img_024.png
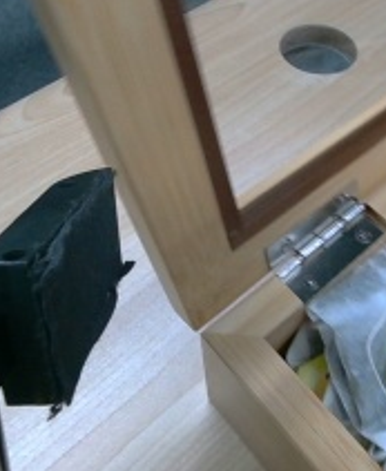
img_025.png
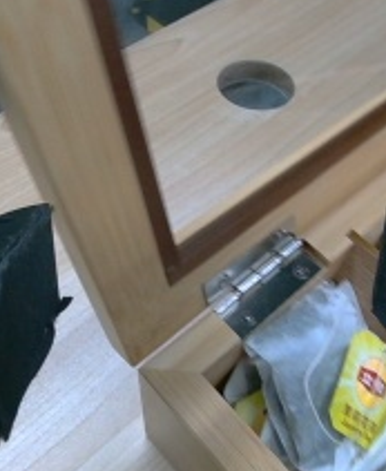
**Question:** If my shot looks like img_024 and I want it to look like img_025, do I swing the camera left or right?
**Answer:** right

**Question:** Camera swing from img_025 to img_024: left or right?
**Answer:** left

